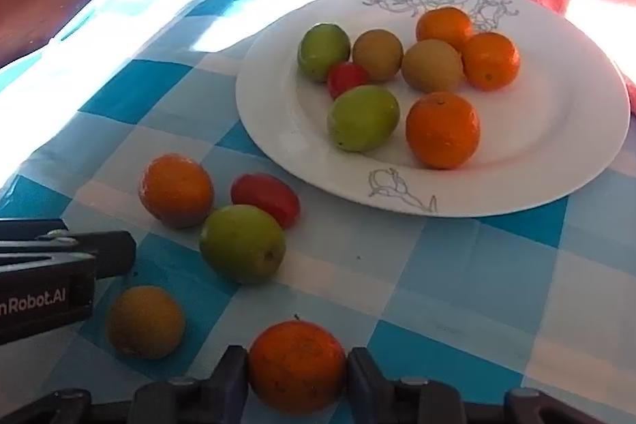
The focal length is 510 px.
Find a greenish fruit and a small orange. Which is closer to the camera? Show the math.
Greenish fruit: at (243, 245), depth ~ 18.4 cm
Small orange: at (296, 368), depth ~ 13.1 cm
Comparison: 13.1 < 18.4
Closer to the camera: small orange
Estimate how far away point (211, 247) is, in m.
0.189
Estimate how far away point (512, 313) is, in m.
0.173
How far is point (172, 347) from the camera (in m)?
0.180
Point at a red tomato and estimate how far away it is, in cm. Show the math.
Location: (264, 199)
Edges: (234, 180), (300, 213)
Span in pixels = sqrt((300 - 234)**2 + (213 - 180)**2) = 74 px
Actual span ~ 3.1 cm
Distance from the camera = focal length * actual span / span in pixels = 510 * 3.1 / 74 = 21.4 cm
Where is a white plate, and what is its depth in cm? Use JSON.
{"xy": [547, 102], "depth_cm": 22.5}
